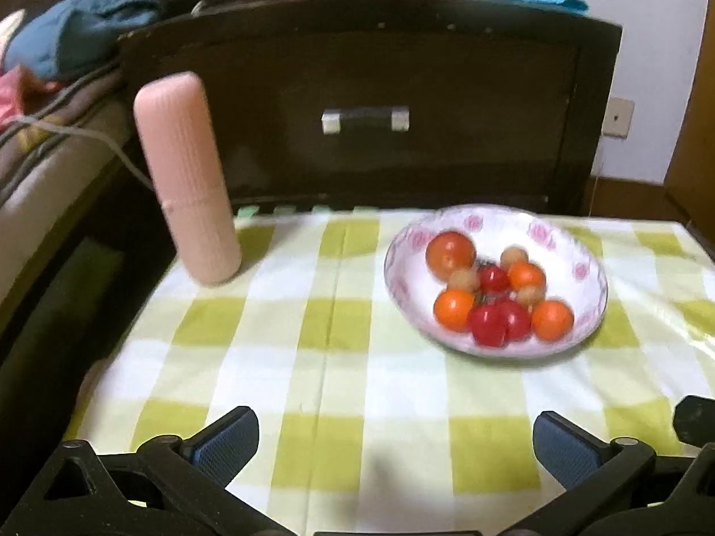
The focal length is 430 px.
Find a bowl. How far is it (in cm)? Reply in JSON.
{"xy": [575, 279], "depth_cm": 35.2}
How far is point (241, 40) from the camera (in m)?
0.35
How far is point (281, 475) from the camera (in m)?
0.25
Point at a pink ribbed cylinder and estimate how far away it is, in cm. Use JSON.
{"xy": [169, 107], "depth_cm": 25.2}
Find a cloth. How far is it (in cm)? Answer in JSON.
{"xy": [385, 431], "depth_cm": 27.6}
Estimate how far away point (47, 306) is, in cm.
28.9
